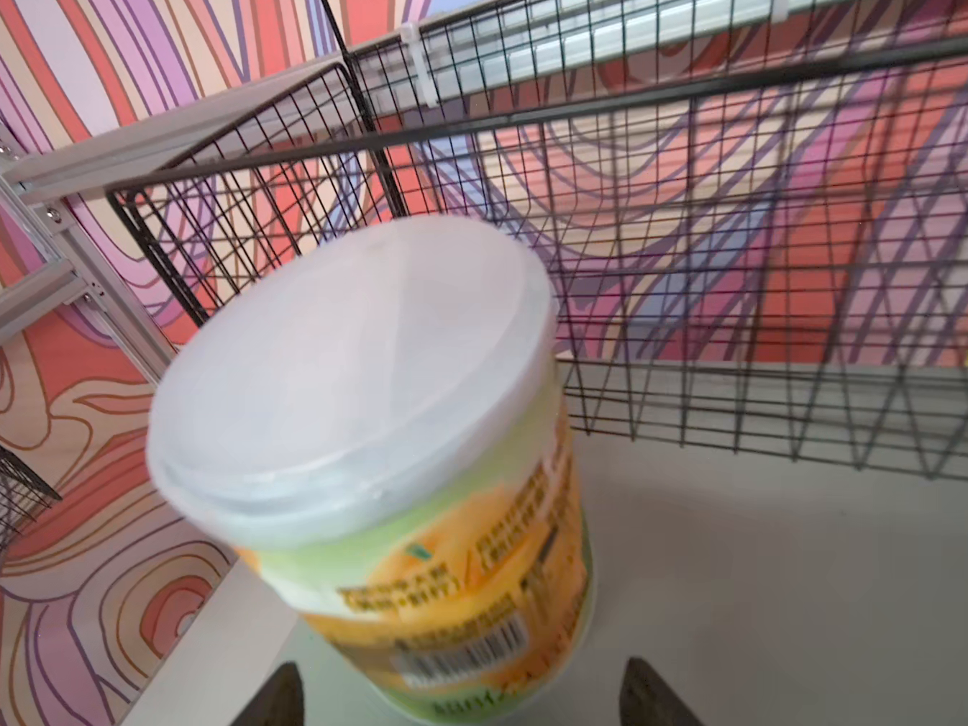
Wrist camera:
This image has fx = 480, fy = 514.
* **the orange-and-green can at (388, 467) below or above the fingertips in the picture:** above
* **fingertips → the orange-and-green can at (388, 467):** 5.6cm
